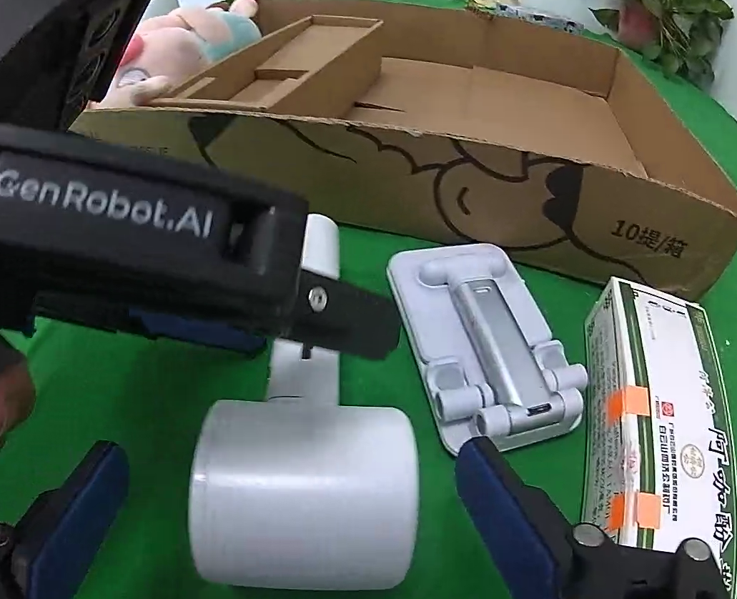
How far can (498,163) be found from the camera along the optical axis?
8.27 inches

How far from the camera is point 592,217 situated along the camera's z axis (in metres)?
0.217

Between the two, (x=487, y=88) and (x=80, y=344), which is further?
(x=487, y=88)

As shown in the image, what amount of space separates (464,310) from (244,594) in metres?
0.154

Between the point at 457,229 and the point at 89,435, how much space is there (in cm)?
22.4

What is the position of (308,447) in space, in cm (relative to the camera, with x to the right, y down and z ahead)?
(-1.6, 4.0, 11.4)

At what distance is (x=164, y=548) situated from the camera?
0.139 m

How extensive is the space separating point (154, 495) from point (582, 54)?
623 mm

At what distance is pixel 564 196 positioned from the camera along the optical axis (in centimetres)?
21.3

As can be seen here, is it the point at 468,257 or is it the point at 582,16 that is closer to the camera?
the point at 468,257

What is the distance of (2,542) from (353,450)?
3.55 inches

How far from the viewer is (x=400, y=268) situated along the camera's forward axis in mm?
231

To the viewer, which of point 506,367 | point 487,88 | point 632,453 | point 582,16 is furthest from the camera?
point 582,16

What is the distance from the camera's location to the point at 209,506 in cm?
10.2

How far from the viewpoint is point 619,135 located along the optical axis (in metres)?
0.406

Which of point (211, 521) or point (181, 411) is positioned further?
point (181, 411)

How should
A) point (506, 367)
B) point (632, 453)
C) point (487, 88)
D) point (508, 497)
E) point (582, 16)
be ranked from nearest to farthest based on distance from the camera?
1. point (508, 497)
2. point (632, 453)
3. point (506, 367)
4. point (487, 88)
5. point (582, 16)

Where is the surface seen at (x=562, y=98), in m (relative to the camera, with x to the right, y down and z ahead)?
(0.243, -0.240, 0.459)

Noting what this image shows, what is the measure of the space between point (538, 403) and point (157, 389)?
0.171 meters

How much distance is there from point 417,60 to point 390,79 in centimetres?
9.8

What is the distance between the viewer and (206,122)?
9.11 inches

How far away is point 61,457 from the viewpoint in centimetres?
15.7

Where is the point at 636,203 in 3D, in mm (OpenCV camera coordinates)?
(145, -51, 199)
